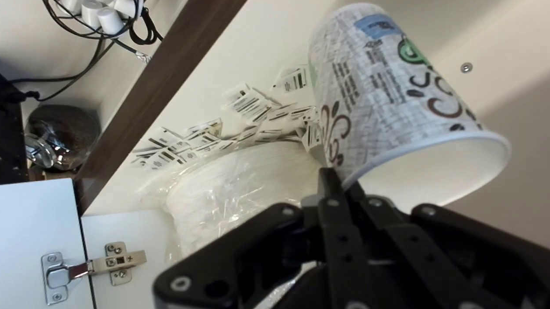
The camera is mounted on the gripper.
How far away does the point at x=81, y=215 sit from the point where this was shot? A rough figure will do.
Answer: About 42 cm from the camera.
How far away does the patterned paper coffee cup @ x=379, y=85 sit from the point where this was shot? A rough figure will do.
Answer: About 15 cm from the camera.
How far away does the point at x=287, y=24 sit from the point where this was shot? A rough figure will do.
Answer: About 25 cm from the camera.
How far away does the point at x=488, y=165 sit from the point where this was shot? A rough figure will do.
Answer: About 16 cm from the camera.
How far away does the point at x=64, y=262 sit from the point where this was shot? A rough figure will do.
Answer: About 38 cm from the camera.
